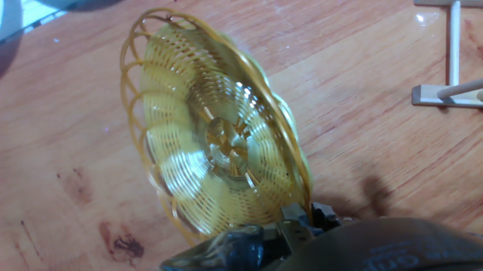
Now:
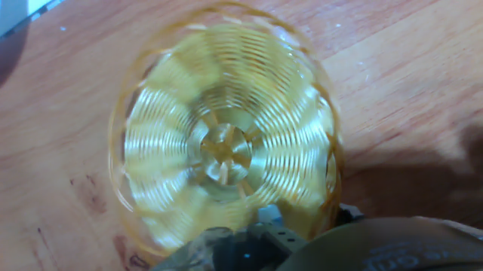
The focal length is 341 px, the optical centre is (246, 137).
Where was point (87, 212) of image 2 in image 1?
[73, 202]
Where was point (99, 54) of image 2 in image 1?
[90, 63]
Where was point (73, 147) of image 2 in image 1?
[61, 144]
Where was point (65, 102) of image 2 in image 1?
[55, 104]
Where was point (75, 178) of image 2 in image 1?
[62, 172]
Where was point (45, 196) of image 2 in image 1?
[31, 190]
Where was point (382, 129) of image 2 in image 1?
[322, 124]
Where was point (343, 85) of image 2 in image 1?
[293, 91]
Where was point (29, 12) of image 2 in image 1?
[22, 25]
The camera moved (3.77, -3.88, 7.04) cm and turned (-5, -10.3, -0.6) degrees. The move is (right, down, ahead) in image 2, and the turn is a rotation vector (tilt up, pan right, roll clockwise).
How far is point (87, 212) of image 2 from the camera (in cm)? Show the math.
Same point in image 1: (73, 202)
Lens distortion: small
Corrected for the turn = (73, 202) rotated by (5, 10.3, 0.6) degrees = (145, 167)
Disparity in x = 145 - 87 = 58 px
Pixels from centre = 145 - 246 = -101 px
Depth = (focal length * move right - pixels from centre * move ahead) / disparity = (341 * 3.77 - (-101) * 7.04) / 58 = (1285.57 - (-711.04)) / 58 = 1996.61 / 58 = 34.4 cm
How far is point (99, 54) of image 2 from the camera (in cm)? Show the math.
Same point in image 1: (90, 63)
Lens distortion: small
Corrected for the turn = (90, 63) rotated by (5, 10.3, 0.6) degrees = (158, 36)
Disparity in x = 158 - 99 = 59 px
Pixels from centre = 158 - 246 = -88 px
Depth = (focal length * move right - pixels from centre * move ahead) / disparity = (341 * 3.77 - (-88) * 7.04) / 59 = (1285.57 - (-619.52)) / 59 = 1905.09 / 59 = 32.3 cm
